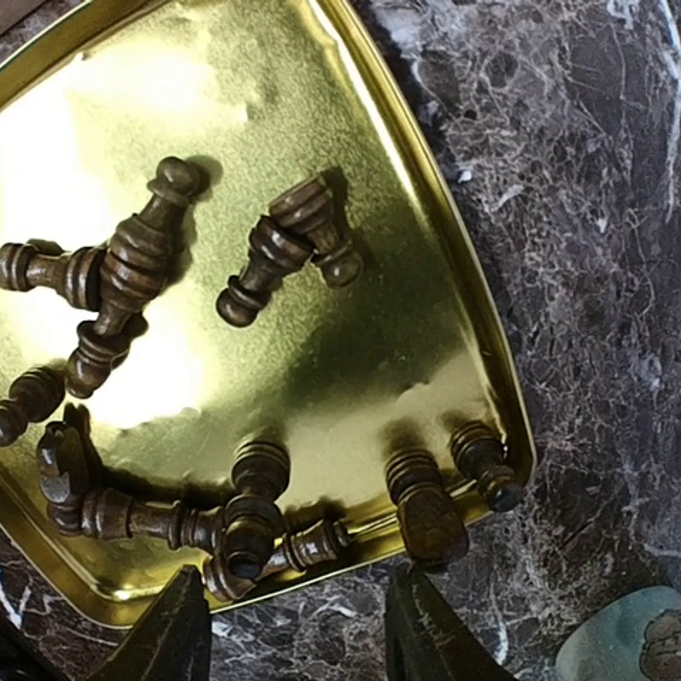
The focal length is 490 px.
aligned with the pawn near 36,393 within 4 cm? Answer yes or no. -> No.
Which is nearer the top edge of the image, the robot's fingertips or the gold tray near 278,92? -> The gold tray near 278,92 is closer to the top edge than the robot's fingertips.
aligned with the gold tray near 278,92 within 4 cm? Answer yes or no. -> No.
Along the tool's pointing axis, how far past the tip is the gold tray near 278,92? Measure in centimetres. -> Counting only the direction the gripper points, the gold tray near 278,92 is ahead of the jaw tips by 6.3 cm.
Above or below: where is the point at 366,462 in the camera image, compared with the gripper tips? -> In the camera image, the point at 366,462 is above the gripper tips.
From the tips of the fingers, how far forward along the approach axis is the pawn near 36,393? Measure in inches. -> The approach depth from the fingertips to the pawn near 36,393 is about 1.9 in.
